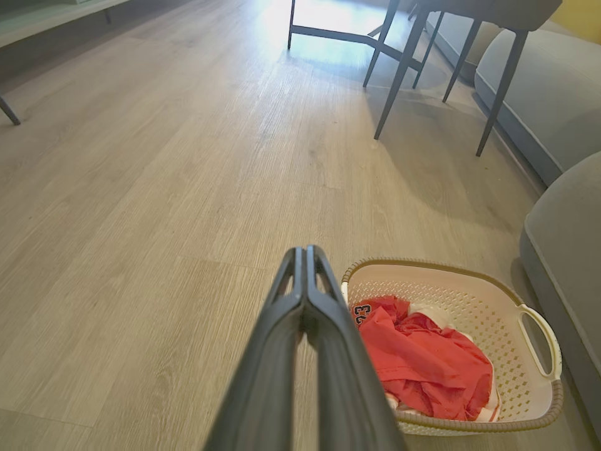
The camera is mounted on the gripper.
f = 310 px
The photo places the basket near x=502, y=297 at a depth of 484 millimeters.
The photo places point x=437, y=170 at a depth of 990 millimeters.
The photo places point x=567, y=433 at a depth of 479 millimeters.
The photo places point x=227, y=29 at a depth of 1764 millimeters.
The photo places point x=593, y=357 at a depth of 447 millimeters.
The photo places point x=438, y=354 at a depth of 487 millimeters.
